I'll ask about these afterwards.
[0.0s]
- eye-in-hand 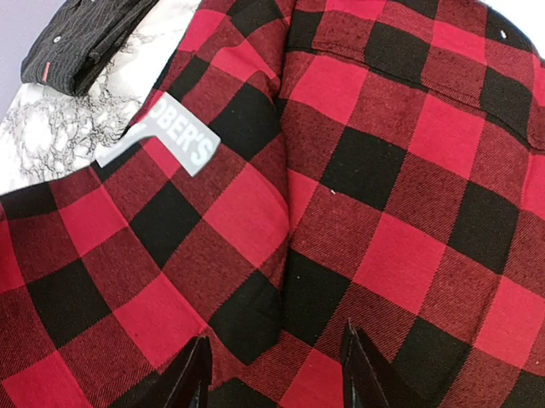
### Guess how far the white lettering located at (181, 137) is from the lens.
0.174 m.

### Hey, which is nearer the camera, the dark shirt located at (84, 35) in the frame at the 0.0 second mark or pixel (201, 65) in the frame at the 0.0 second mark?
Pixel (201, 65) in the frame at the 0.0 second mark.

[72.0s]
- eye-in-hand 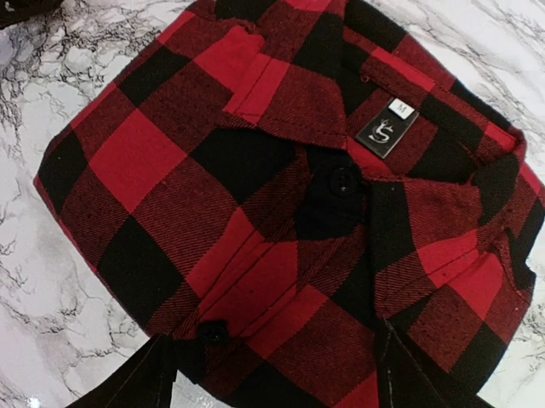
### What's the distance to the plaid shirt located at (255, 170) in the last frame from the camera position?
0.124 m.

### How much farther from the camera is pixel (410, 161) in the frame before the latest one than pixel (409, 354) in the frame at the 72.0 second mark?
0.077 m.

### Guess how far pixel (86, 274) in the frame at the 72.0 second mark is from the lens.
0.157 m.

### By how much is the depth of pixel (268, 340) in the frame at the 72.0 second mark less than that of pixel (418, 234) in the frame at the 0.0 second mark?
0.028 m.

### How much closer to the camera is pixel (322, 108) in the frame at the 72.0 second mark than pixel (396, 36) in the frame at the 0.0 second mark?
0.034 m.

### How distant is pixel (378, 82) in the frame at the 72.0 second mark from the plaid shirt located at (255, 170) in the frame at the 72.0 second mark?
0.081 m.

